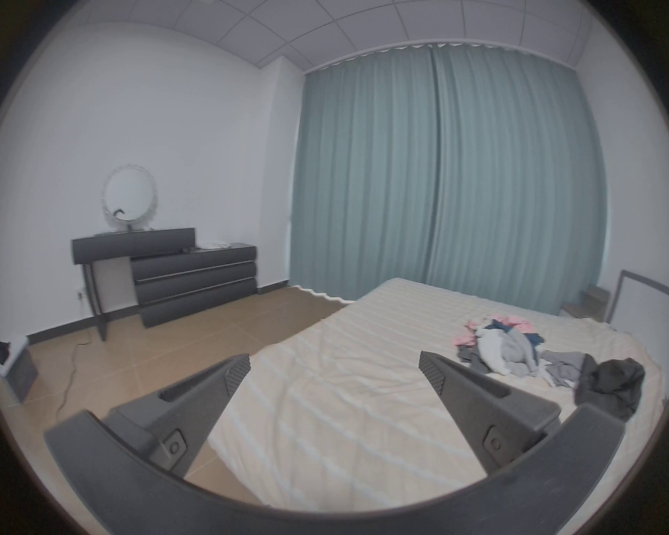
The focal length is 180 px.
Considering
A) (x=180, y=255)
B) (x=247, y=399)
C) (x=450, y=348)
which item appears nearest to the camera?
(x=247, y=399)

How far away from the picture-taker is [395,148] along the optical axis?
4.615 feet

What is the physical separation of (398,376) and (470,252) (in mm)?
1308

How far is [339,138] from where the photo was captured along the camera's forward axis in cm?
164.0

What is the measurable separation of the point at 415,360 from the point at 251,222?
6.124 feet

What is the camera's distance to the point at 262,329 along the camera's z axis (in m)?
1.322

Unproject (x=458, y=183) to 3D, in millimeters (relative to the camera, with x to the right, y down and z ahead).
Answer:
(998, -680, 1201)

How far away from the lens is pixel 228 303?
5.505 feet

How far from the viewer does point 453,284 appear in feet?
4.472

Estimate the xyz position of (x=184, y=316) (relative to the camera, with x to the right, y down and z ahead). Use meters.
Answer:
(-1.312, 0.427, 1.270)

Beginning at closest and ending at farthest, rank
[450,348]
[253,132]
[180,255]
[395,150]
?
[450,348]
[180,255]
[395,150]
[253,132]

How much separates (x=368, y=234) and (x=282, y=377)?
4.921 feet

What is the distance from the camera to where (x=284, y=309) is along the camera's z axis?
66.95 inches

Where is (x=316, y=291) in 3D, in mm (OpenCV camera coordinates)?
(-209, 281, 2150)

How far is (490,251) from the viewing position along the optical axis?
1.170 meters

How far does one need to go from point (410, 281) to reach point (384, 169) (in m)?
1.036

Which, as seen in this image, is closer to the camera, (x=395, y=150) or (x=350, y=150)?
(x=395, y=150)

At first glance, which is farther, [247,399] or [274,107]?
[274,107]

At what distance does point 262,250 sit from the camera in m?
1.907

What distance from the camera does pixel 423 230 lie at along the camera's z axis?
1.438 m

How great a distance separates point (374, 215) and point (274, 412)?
5.355 feet

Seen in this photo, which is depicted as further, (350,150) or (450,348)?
(350,150)

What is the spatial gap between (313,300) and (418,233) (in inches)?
50.16
